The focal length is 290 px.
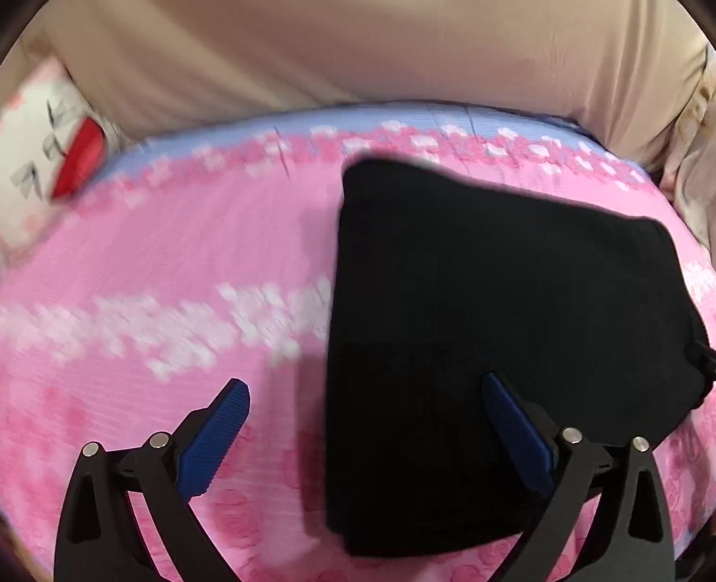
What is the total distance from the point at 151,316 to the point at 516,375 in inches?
9.03

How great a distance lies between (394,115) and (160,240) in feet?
1.216

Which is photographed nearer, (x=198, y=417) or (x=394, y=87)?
(x=198, y=417)

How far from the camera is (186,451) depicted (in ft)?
0.202

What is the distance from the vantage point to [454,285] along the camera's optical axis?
0.138 metres

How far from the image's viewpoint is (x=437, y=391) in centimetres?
11.2

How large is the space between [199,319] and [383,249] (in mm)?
124

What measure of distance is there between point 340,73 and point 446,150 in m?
0.201

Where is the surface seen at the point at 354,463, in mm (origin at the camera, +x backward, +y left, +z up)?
(-100, 2, -69)

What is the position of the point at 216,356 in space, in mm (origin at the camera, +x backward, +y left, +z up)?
(-151, 83, -38)

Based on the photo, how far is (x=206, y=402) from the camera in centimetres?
13.3

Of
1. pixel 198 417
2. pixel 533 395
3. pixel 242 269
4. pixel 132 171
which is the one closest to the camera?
pixel 198 417

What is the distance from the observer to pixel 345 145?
32.3 cm

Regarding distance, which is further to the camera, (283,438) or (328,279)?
(328,279)

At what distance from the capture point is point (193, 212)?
0.245 metres

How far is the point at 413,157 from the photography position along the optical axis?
301mm

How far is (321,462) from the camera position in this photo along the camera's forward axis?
11.6 cm

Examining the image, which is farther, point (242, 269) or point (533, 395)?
point (242, 269)

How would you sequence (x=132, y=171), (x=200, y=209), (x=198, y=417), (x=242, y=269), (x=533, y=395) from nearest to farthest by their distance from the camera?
(x=198, y=417), (x=533, y=395), (x=242, y=269), (x=200, y=209), (x=132, y=171)

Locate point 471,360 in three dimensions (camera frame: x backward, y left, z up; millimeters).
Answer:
(-119, -51, -31)

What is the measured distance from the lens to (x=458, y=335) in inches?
4.93

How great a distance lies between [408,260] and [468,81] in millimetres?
383

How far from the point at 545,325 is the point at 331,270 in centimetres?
13.6
